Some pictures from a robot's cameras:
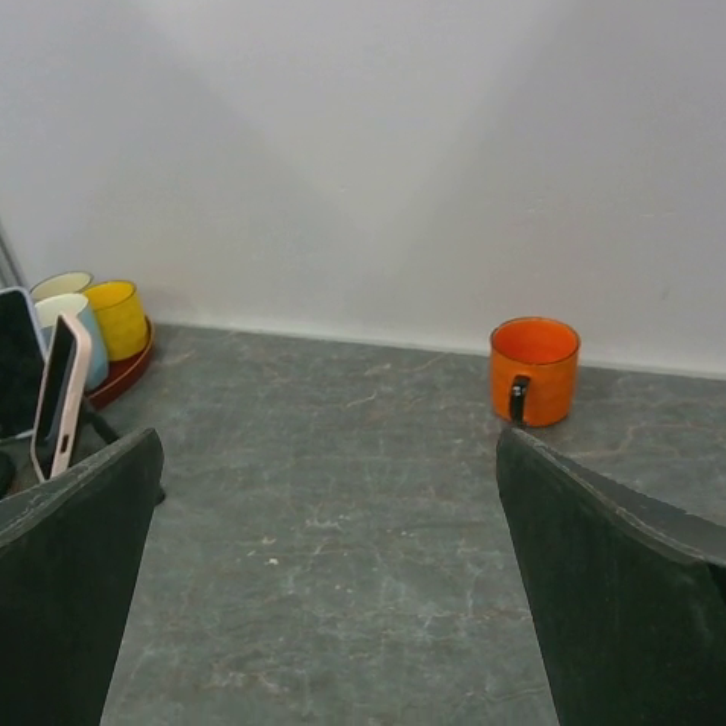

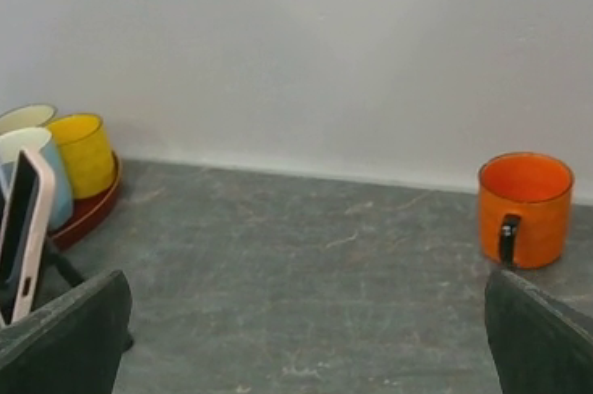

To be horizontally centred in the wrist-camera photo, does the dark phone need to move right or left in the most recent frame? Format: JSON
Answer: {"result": "right"}
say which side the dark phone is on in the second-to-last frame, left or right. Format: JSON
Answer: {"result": "left"}
